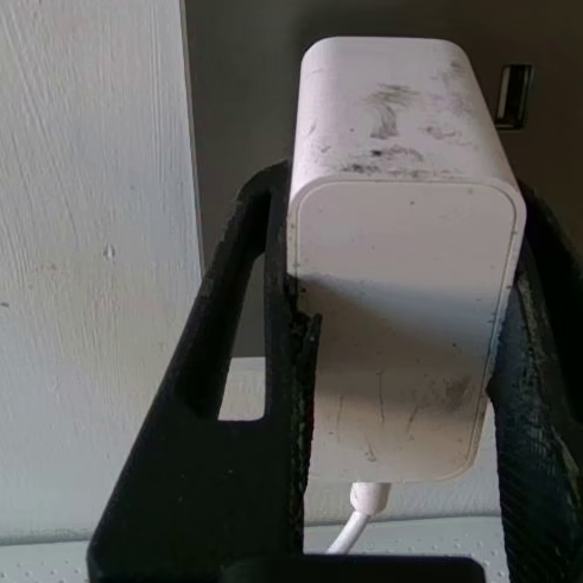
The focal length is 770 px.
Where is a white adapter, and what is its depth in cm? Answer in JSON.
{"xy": [406, 206], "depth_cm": 9.5}
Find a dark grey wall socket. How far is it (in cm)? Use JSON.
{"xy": [549, 7], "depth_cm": 13.3}
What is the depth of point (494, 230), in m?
0.097
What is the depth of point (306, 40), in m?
0.135
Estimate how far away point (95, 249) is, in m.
0.166
